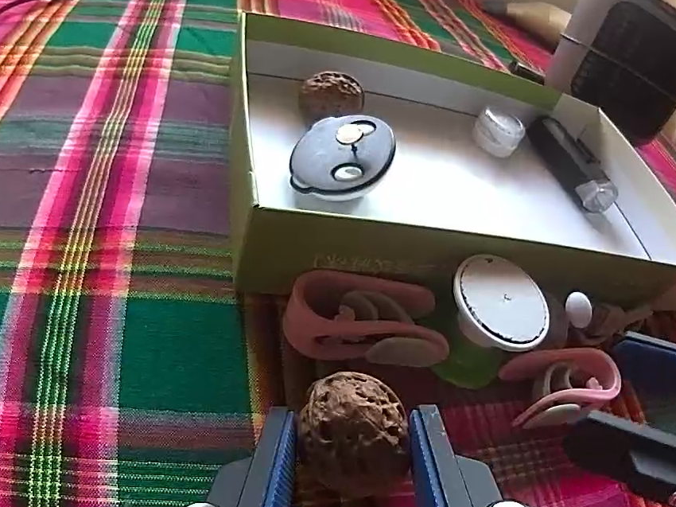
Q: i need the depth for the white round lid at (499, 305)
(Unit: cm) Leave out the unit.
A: 14.0
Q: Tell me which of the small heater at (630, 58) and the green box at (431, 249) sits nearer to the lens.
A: green box
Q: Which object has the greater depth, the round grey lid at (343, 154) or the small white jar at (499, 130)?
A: small white jar
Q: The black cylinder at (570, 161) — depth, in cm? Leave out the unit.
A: 25.6
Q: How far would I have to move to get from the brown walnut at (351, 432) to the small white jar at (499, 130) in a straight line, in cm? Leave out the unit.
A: 20.1
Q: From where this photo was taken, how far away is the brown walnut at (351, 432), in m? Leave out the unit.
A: 0.107
